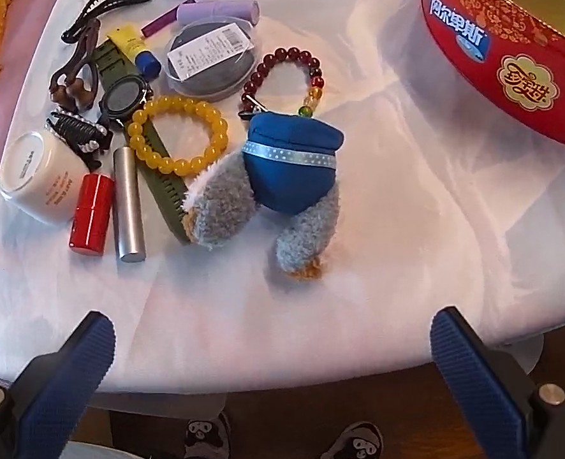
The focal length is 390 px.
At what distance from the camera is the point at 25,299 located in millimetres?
253

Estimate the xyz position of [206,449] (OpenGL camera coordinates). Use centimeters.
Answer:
(-17.3, -51.8, -80.1)

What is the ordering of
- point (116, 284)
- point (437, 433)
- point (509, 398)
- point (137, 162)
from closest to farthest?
point (509, 398)
point (116, 284)
point (137, 162)
point (437, 433)

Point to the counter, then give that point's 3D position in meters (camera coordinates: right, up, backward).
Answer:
(397, 224), at (0.068, 0.002, -0.225)

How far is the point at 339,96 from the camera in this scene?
26.2 cm

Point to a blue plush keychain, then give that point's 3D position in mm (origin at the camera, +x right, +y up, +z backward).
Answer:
(293,167), at (6, 32, -199)

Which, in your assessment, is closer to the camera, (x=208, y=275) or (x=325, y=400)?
(x=208, y=275)

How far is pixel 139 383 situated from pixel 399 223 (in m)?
0.186

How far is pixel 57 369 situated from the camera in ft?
0.250

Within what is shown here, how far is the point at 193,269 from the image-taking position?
238mm

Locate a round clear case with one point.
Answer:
[212,58]

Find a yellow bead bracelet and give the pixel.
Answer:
[178, 137]

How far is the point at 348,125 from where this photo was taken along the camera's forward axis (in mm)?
253

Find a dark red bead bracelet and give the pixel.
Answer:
[285, 78]

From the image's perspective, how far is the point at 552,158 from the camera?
0.218 meters

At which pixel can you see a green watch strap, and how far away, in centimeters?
(162, 177), 26.1 centimeters

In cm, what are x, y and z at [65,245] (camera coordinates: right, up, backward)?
(-16.3, -1.4, -26.2)

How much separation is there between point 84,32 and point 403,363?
1.337 feet

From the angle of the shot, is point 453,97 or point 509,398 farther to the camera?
point 453,97

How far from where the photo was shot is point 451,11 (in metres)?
0.221

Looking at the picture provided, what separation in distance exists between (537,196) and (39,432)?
270 mm

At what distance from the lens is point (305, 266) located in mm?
206

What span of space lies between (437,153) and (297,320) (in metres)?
0.136
